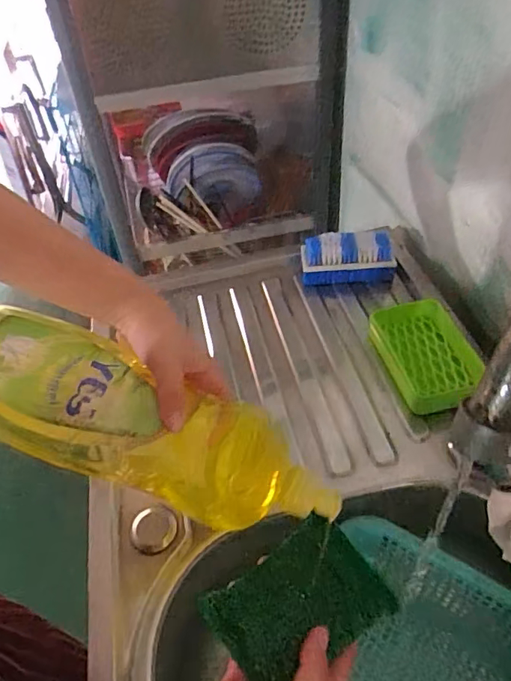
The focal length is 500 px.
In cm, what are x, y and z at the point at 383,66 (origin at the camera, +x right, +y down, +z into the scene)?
(16.6, -35.4, 64.9)

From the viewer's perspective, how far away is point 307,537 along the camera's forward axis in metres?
0.33

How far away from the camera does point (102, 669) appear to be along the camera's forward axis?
0.39m

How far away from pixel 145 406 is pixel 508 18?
41.4 centimetres

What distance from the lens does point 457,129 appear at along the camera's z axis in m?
0.52

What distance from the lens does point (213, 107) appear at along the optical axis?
936 mm

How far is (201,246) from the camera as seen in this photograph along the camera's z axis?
2.960ft

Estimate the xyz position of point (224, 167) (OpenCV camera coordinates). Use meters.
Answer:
(-0.055, -0.309, 0.895)

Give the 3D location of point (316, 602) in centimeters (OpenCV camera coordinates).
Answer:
(3.8, 16.3, 31.1)

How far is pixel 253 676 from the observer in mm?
293

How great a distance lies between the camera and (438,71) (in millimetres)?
530

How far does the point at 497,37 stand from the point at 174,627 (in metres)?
0.59

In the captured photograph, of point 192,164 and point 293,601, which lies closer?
point 293,601

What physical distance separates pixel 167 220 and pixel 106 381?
1.919ft

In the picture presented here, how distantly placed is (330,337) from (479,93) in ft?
0.91

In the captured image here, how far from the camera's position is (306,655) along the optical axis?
28.8 centimetres

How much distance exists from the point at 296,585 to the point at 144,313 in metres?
0.20

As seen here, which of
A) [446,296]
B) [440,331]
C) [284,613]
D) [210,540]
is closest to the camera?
[284,613]

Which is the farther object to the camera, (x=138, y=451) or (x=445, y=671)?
(x=445, y=671)

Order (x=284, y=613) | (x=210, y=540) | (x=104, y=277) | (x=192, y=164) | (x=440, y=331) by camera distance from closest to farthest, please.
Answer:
(x=284, y=613), (x=104, y=277), (x=210, y=540), (x=440, y=331), (x=192, y=164)

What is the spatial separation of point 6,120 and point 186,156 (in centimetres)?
107.5

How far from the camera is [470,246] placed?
532 mm

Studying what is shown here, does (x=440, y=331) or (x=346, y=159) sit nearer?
(x=440, y=331)
